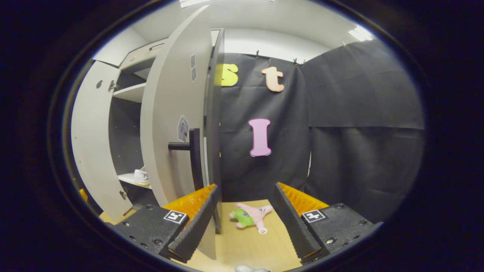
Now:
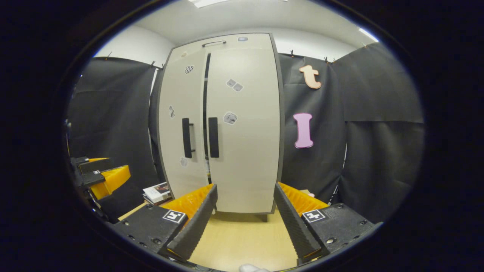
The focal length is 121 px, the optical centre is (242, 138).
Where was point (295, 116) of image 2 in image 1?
[250, 122]
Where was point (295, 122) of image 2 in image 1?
[251, 128]
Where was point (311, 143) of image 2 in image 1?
[268, 151]
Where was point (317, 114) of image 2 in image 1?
[277, 119]
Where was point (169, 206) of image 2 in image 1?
on the gripper
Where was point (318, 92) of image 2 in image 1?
[281, 96]
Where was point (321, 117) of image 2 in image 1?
[281, 122]
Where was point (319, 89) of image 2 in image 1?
[281, 92]
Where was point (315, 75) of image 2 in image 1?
[279, 77]
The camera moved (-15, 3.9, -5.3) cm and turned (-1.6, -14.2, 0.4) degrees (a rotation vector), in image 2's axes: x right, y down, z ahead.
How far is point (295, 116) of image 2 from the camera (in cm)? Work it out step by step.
Same point in image 1: (250, 122)
Lens distortion: too large to triangulate
Depth by eye ≈ 90.9 cm
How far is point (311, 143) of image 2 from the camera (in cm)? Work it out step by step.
Same point in image 1: (268, 151)
Lens distortion: too large to triangulate
Depth by eye ≈ 90.6 cm
